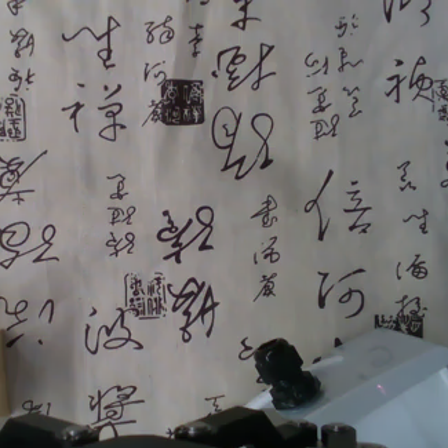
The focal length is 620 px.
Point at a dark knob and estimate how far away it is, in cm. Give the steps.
Pixel: (295, 385)
Opposite edges: (272, 341), (302, 405)
Size in pixels = √((302 - 272)² + (405 - 341)²) = 71 px
Actual size ≈ 3.8 cm
Distance = focal length × actual size / size in pixels = 620 × 3.8 / 71 = 33.2 cm
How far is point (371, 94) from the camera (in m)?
0.42
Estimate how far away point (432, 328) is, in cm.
42.5
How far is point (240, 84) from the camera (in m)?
0.42
